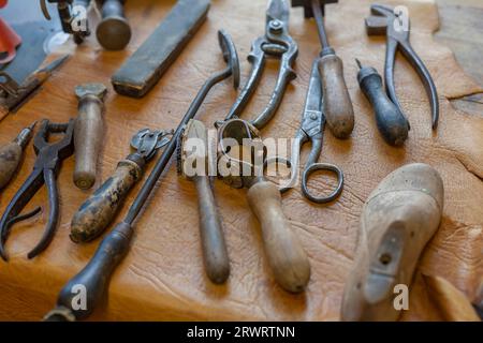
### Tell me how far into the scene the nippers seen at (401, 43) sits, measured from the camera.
38.2 inches

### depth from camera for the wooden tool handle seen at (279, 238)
28.7 inches

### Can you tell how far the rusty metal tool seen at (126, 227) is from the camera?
30.1 inches

